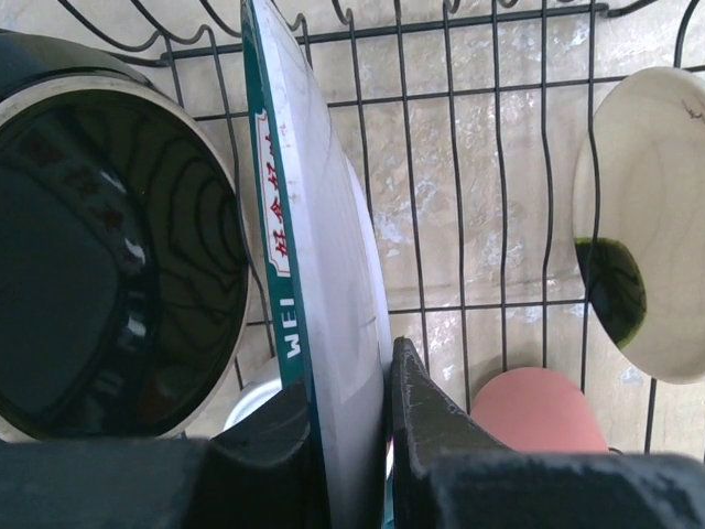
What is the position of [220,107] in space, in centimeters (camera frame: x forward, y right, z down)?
(30.3, -8.1, -9.7)

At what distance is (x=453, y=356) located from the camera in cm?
33.6

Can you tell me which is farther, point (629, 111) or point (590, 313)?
point (590, 313)

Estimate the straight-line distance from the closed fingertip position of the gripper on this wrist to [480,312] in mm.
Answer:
194

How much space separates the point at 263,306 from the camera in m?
0.330

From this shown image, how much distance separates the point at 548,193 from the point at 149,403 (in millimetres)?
255

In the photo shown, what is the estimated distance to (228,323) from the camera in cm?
29.4

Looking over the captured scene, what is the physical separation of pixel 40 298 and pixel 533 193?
26.4 centimetres

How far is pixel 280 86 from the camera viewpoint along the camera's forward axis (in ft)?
0.286

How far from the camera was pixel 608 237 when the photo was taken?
27.8 cm

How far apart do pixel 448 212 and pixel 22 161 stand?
22.0cm

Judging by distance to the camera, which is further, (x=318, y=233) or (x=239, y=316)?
(x=239, y=316)

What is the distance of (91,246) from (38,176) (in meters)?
0.036

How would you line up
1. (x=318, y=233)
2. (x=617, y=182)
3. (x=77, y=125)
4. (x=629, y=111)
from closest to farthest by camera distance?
(x=318, y=233)
(x=77, y=125)
(x=629, y=111)
(x=617, y=182)

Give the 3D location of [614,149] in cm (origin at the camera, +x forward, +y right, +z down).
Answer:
(25.6, 14.9, -6.6)

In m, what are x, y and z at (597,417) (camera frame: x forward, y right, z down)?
(0.341, 0.185, 0.115)

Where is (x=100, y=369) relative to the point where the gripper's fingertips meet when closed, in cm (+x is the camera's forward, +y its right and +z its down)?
(7.1, -11.7, 2.1)

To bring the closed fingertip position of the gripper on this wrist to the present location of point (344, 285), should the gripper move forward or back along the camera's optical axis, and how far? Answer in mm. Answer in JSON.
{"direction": "back", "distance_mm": 51}

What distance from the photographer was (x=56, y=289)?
0.201 m

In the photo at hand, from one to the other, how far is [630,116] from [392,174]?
0.139 m

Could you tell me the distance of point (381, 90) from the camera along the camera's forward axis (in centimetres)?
28.8

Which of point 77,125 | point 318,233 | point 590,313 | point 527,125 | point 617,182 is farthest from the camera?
point 590,313

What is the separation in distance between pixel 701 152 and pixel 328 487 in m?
0.215

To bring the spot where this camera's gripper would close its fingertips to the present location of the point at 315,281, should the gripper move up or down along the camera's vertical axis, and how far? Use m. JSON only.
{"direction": "up", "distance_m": 0.022}

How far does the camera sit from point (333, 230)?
9.6cm

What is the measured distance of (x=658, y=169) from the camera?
0.226 metres
